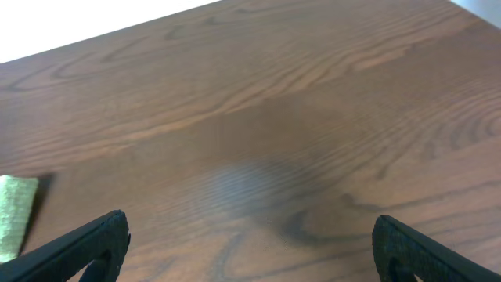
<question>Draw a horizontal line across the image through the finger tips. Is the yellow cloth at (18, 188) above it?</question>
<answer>yes</answer>
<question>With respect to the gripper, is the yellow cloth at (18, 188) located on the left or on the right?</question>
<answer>left</answer>
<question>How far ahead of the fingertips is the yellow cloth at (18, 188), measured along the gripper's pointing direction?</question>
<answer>0.184 meters</answer>
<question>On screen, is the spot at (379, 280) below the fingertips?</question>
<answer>yes</answer>
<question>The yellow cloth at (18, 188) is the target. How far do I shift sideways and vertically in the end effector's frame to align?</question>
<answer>0.285 meters to the left; 0.112 meters down</answer>
